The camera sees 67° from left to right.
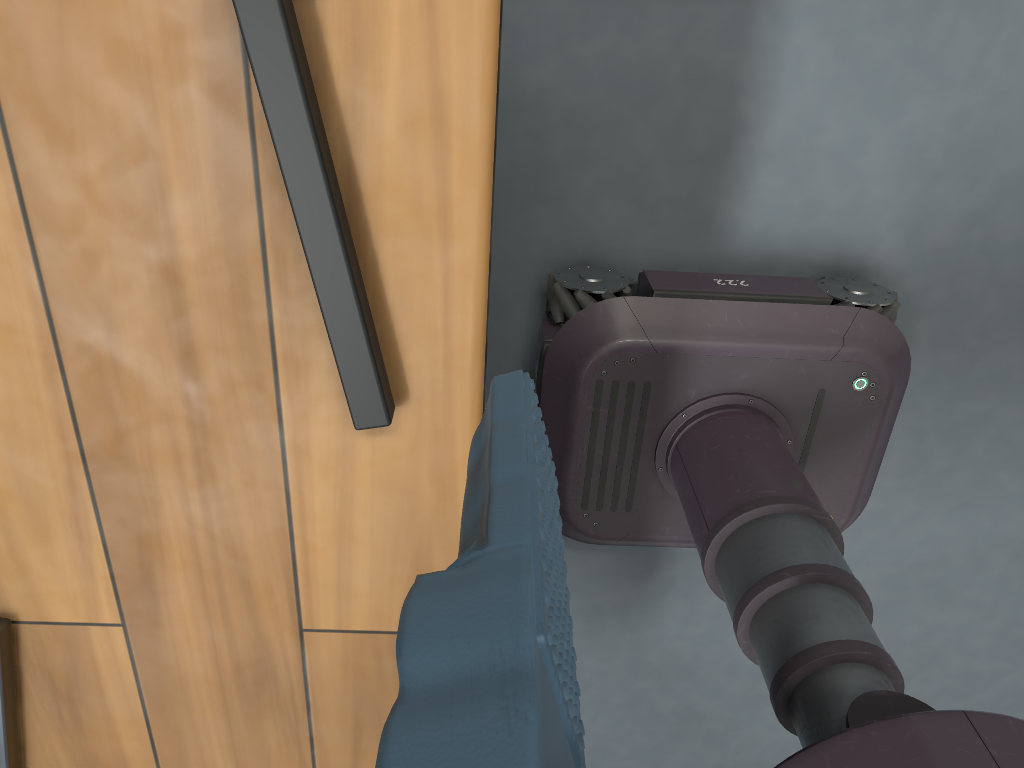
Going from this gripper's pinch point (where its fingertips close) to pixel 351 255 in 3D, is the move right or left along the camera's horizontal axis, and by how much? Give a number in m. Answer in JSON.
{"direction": "left", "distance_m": 0.077}

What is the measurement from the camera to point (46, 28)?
0.975 feet

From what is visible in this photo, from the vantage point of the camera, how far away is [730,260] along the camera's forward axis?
1.185 metres

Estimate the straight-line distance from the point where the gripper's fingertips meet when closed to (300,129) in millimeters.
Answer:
171

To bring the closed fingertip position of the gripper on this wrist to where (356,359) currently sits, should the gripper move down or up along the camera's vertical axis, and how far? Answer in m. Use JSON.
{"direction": "up", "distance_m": 0.022}

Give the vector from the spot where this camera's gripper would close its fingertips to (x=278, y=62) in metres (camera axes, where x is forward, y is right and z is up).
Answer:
(0.084, -0.096, 0.130)

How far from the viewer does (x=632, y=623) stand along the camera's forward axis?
1536mm

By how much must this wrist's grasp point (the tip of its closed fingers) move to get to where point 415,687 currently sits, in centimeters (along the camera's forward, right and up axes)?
(-9.2, -2.3, -3.3)

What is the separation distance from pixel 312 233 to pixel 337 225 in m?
0.011

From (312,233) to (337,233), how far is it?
0.034 ft

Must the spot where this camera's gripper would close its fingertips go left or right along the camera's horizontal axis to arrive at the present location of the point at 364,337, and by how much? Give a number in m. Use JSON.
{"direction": "left", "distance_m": 0.074}

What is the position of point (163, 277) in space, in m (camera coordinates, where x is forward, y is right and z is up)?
(0.345, -0.155, 0.047)

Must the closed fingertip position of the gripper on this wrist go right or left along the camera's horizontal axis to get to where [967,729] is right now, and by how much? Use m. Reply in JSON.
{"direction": "right", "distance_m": 0.306}

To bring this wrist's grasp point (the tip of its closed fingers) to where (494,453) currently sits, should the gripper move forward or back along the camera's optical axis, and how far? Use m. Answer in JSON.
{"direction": "back", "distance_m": 0.040}

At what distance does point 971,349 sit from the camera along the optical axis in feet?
4.147

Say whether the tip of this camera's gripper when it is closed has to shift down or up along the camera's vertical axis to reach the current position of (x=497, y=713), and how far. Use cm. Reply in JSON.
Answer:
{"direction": "down", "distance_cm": 3.3}

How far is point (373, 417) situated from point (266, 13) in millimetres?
171

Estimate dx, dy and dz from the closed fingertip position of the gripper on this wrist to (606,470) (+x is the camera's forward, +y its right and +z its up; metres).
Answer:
(0.917, 0.128, -0.114)

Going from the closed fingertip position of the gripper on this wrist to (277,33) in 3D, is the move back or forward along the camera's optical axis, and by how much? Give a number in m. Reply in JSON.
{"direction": "forward", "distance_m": 0.080}

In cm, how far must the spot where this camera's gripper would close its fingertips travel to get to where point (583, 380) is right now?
85.7
